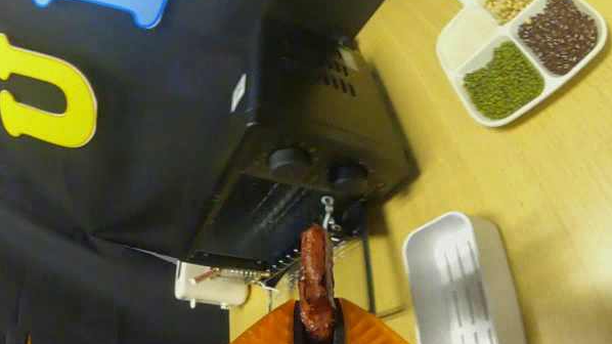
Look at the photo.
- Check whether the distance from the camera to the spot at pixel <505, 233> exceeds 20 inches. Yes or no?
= no
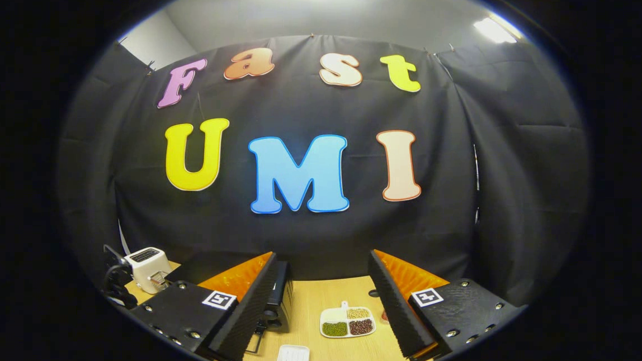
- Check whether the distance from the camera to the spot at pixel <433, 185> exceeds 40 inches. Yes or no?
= no
